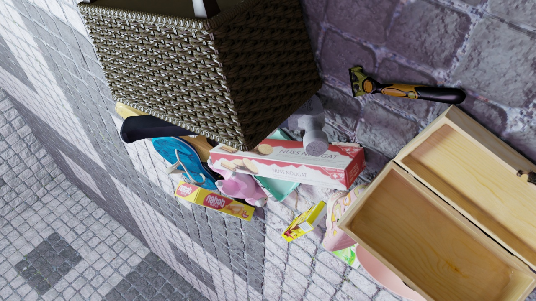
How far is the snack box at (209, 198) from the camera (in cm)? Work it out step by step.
Edge pixels: (177, 188), (252, 215)
Real size parallel to the image plane ~ 20.8 cm
Apparent size = sqrt((252 - 177)**2 + (215 - 188)**2) = 80 px
Focal length ~ 380 px
Distance = focal length * real size / apparent size = 380 * 20.8 / 80 = 98.8 cm
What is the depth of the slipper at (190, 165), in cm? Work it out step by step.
Edge pixels: (164, 137), (212, 190)
Real size parallel to the image plane ~ 18.1 cm
Apparent size = sqrt((212 - 164)**2 + (190 - 137)**2) = 72 px
Distance = focal length * real size / apparent size = 380 * 18.1 / 72 = 95.5 cm
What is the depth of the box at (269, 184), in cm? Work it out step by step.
Edge pixels: (278, 128), (277, 202)
Real size parallel to the image plane ~ 14.5 cm
Apparent size = sqrt((278 - 277)**2 + (202 - 128)**2) = 74 px
Distance = focal length * real size / apparent size = 380 * 14.5 / 74 = 74.5 cm
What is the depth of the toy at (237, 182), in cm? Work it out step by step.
Edge pixels: (209, 167), (265, 194)
Real size parallel to the image plane ~ 13.9 cm
Apparent size = sqrt((265 - 209)**2 + (194 - 167)**2) = 62 px
Distance = focal length * real size / apparent size = 380 * 13.9 / 62 = 85.2 cm
